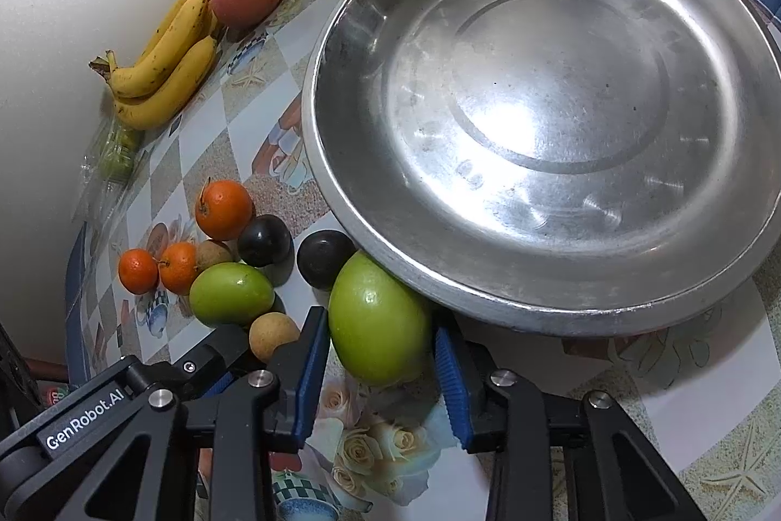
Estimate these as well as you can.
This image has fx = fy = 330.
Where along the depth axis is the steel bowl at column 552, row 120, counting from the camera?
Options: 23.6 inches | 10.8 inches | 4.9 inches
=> 4.9 inches
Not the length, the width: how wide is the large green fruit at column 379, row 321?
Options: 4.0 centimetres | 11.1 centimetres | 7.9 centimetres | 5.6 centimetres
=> 4.0 centimetres
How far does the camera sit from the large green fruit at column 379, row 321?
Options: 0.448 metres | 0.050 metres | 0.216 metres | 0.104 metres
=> 0.104 metres
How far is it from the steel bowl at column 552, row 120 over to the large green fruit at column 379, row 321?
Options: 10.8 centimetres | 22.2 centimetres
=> 10.8 centimetres
